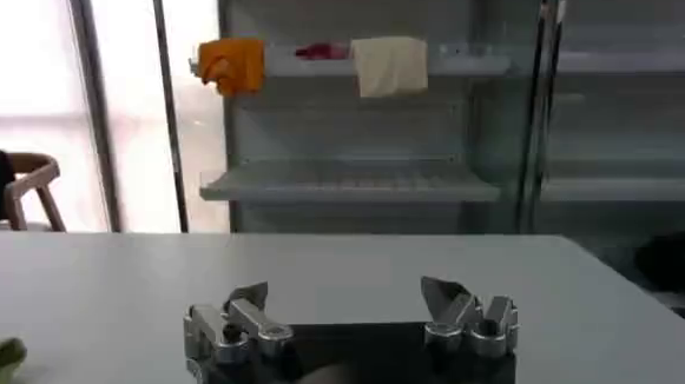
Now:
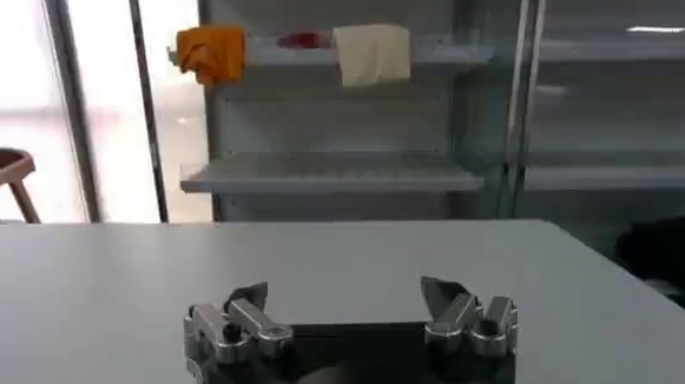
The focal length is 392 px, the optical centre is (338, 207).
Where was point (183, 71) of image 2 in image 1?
[204, 82]
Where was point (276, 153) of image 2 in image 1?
[293, 161]
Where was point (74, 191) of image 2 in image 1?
[96, 195]
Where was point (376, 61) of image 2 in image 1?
[394, 73]
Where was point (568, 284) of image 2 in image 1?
[587, 303]
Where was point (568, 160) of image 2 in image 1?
[586, 170]
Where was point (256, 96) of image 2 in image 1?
[274, 104]
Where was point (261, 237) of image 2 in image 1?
[282, 249]
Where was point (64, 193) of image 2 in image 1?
[86, 197]
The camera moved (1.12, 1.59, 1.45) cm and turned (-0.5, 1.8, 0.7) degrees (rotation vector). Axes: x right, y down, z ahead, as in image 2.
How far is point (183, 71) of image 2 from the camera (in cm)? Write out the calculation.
Match in image 1: (204, 82)
Lens distortion: small
Corrected for the turn = (204, 82) rotated by (0.5, -1.8, -0.7) degrees = (188, 79)
Shift in y = 79 − 71 = 8 px, too small to triangulate
Depth by eye ≈ 108.8 cm
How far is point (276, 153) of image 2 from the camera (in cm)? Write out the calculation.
Match in image 1: (293, 161)
Lens distortion: small
Corrected for the turn = (293, 161) rotated by (0.5, -1.8, -0.7) degrees = (280, 158)
Shift in y = 158 − 153 = 5 px, too small to triangulate
Depth by eye ≈ 150.7 cm
